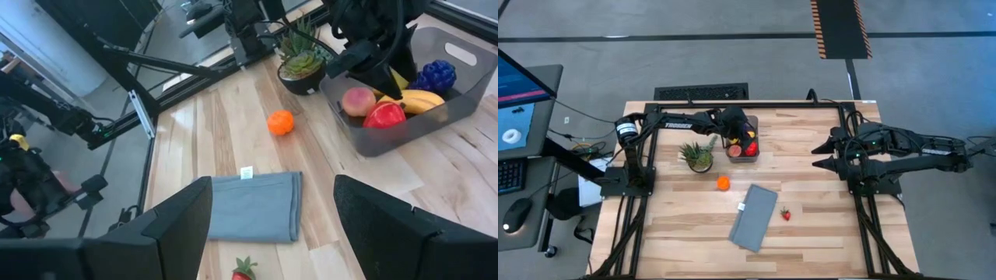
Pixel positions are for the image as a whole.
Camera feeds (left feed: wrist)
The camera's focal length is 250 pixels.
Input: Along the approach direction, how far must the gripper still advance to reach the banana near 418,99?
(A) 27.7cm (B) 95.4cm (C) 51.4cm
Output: A
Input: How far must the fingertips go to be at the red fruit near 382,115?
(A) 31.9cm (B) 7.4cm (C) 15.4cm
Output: A
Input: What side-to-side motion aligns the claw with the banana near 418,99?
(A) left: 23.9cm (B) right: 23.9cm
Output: B
